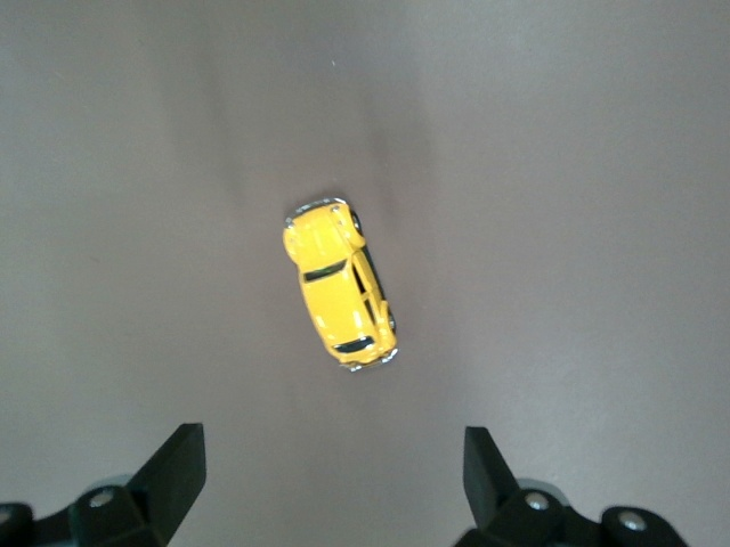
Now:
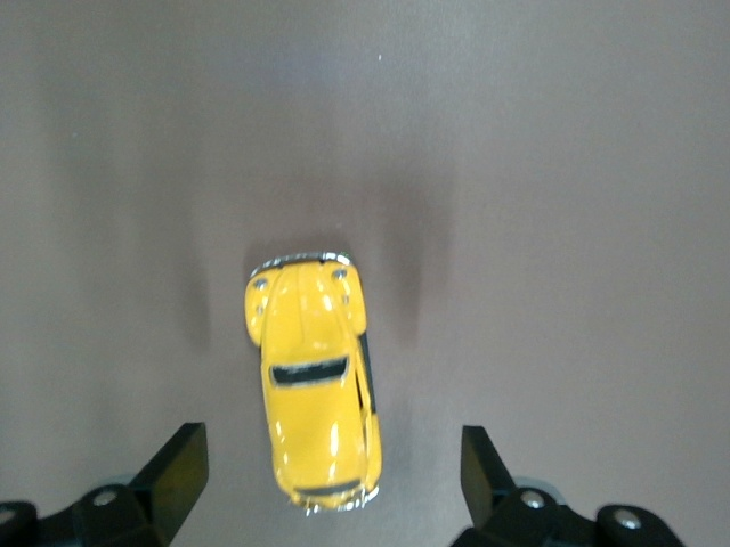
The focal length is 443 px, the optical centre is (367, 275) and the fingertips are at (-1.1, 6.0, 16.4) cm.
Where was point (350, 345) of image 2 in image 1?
[348, 253]
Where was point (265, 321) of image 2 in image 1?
[297, 248]
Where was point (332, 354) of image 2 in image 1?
[337, 260]
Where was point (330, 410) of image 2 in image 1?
[341, 293]
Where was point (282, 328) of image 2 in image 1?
[307, 251]
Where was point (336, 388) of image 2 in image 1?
[341, 279]
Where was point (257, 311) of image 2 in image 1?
[291, 242]
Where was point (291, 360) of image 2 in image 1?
[314, 267]
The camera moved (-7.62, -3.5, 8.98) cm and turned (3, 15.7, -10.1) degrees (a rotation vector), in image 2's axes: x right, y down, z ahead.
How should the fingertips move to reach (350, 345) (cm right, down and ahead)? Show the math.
Match in image 1: (348, 253)
Lens distortion: small
Corrected for the turn = (348, 253) rotated by (-3, -15.7, 10.1) degrees = (225, 261)
Shift in x = 225 − 350 = -125 px
Pixels from centre = 225 − 367 = -142 px
Depth = (focal length × move right − pixels from centre × move ahead) ÷ shift = (443 × (-7.62) − (-142) × 8.98) ÷ (-125) = (-3375.66 − (-1275.16)) ÷ (-125) = -2100.5 ÷ (-125) = 16.8 cm
Right of the camera = (x − centre x) × depth ÷ focal length = (350 − 367) × 16.8 ÷ 443 = -0.6 cm
Down from the camera = (y − centre y) × depth ÷ focal length = (345 − 275) × 16.8 ÷ 443 = 2.7 cm
From the fingertips = (right, down, depth) − fingertips = (-0.6, 2.7, 16.8) − (-1.1, 6.0, 16.4) = (0.5, -3.3, 0.4) cm
Between the fingers? no
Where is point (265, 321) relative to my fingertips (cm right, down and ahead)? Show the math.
Match in image 1: (297, 248)
Lens distortion: small
Corrected for the turn = (297, 248) rotated by (-3, -15.7, 10.1) degrees = (169, 246)
Shift in x = 169 − 265 = -96 px
Pixels from centre = 169 − 367 = -198 px
Depth = (focal length × move right − pixels from centre × move ahead) ÷ shift = (443 × (-7.62) − (-198) × 8.98) ÷ (-96) = (-3375.66 − (-1778.04)) ÷ (-96) = -1597.62 ÷ (-96) = 16.6 cm
Right of the camera = (x − centre x) × depth ÷ focal length = (265 − 367) × 16.6 ÷ 443 = -3.8 cm
Down from the camera = (y − centre y) × depth ÷ focal length = (321 − 275) × 16.6 ÷ 443 = 1.7 cm
From the fingertips = (right, down, depth) − fingertips = (-3.8, 1.7, 16.6) − (-1.1, 6.0, 16.4) = (-2.7, -4.3, 0.2) cm
Between the fingers? no
